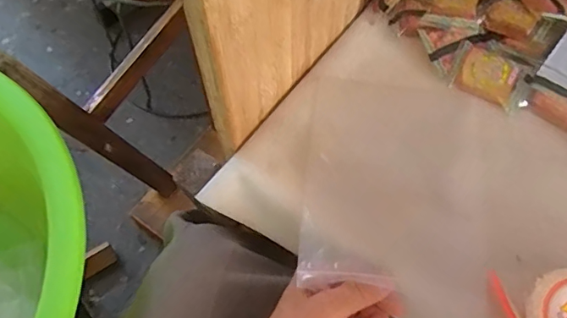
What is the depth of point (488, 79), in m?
0.449
